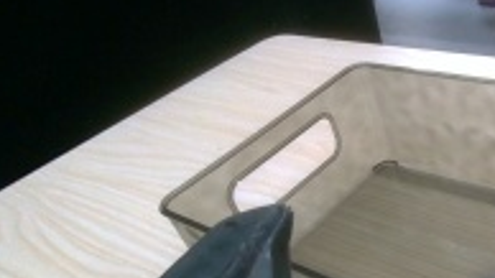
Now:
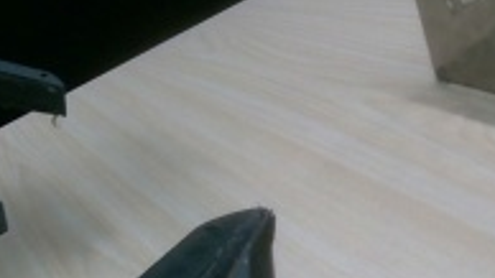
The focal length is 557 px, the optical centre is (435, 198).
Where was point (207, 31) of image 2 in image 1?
[0, 207]
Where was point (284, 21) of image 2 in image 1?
[89, 197]
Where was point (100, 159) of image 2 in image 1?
out of view
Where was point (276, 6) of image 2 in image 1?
[87, 171]
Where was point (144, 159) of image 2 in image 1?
out of view
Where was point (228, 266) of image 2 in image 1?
on the gripper
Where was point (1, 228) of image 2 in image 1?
out of view
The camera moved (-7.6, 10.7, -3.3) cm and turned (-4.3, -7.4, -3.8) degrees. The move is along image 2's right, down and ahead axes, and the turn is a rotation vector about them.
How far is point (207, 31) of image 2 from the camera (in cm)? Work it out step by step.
Same point in image 1: (0, 207)
Lens distortion: too large to triangulate
Estimated depth ≈ 51.5 cm
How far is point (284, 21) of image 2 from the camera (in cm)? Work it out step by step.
Same point in image 1: (89, 197)
Lens distortion: small
Without the rotation = (89, 197) rotated by (4.3, 7.4, 3.8) degrees = (183, 137)
Disparity in y = 137 − 21 = 116 px
Pixels from centre = 137 − 198 = -61 px
Depth = (focal length × move down − pixels from centre × move ahead) ÷ disparity = (557 × 10.7 − (-61) × (-3.3)) ÷ 116 = (5959.9 − 201.3) ÷ 116 = 5758.6 ÷ 116 = 49.6 cm
